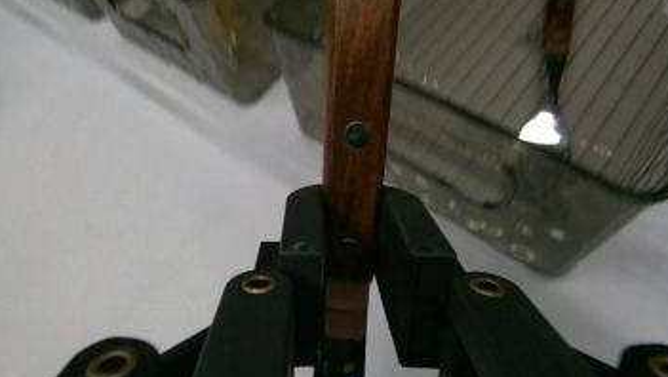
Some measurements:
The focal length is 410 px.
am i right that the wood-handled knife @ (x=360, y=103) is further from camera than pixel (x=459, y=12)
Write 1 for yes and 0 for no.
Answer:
0
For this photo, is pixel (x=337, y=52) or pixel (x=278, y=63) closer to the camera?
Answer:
That's pixel (x=337, y=52).
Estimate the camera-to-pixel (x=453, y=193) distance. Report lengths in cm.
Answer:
That's 17.5 centimeters.
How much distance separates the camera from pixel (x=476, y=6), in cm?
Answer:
Maybe 26.5 centimeters.
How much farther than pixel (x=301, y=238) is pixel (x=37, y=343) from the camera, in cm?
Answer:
Approximately 11.9 centimeters.
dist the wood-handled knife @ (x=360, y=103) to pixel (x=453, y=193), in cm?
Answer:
About 10.4 centimeters, straight-line.
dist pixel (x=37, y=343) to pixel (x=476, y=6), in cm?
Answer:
31.3 centimeters or so.
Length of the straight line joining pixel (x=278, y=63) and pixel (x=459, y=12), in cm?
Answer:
Around 11.8 centimeters.
